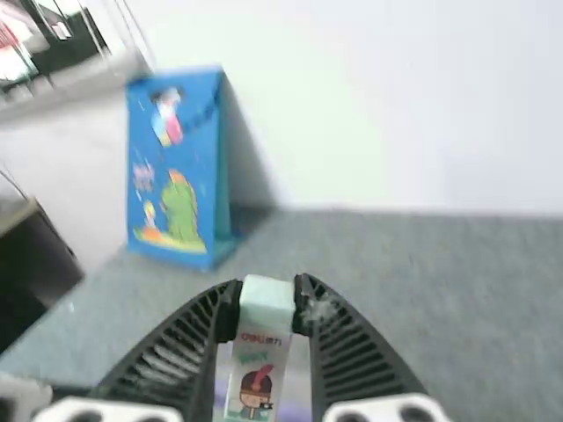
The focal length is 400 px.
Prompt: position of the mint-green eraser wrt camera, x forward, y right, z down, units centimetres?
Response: (11.5, -0.7, 2.9)

